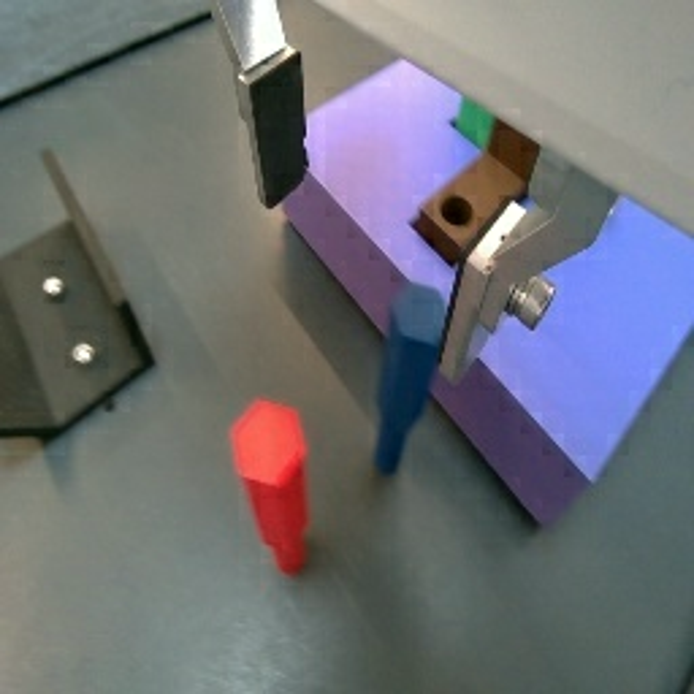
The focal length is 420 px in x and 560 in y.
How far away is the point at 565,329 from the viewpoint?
213 millimetres

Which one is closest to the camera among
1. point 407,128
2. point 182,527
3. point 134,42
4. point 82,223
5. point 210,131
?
point 182,527

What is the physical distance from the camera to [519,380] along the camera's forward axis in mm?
198

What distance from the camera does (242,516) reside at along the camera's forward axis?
0.727 ft

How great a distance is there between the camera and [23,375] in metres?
0.238

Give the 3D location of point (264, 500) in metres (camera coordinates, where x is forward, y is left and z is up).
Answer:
(0.136, 0.024, -0.037)

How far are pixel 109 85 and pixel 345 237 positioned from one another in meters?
0.283

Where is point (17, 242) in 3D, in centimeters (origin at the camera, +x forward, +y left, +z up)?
(29.9, 23.0, 5.6)

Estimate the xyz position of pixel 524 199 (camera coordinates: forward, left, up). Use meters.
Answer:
(0.252, -0.111, 0.066)

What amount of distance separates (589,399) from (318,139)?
19.2 cm

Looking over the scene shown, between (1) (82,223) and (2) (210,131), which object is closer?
(1) (82,223)

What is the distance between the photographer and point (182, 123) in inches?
14.32

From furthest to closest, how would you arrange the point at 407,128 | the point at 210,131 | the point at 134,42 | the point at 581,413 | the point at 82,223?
1. the point at 134,42
2. the point at 210,131
3. the point at 407,128
4. the point at 82,223
5. the point at 581,413

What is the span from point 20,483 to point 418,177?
0.260 metres

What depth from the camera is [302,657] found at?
0.195 m

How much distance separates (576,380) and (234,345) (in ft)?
0.627

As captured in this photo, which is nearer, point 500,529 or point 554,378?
point 554,378

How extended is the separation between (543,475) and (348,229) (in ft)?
0.470

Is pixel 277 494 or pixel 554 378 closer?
pixel 277 494

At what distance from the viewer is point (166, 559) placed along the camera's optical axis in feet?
0.692

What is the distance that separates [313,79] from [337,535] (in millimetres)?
318

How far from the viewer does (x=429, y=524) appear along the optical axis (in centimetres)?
22.3

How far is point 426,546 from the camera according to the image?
21.8cm
